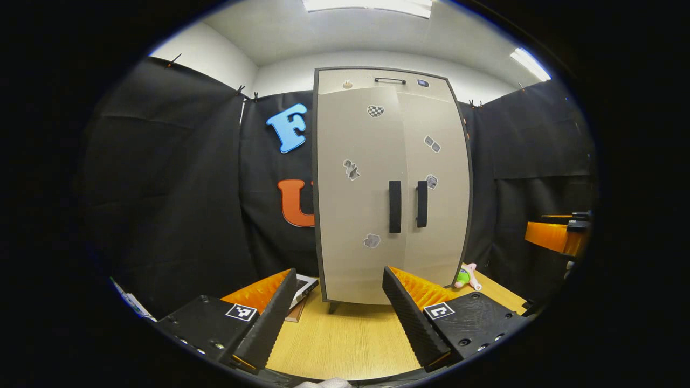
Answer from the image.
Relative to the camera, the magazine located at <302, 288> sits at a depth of 26.2 inches.
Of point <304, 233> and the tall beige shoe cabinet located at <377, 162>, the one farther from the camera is point <304, 233>.
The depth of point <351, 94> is 16.0 inches.
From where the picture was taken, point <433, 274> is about 18.6 inches away.
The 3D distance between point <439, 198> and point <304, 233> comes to 30.9 inches.
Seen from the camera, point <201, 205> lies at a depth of 24.8 inches.
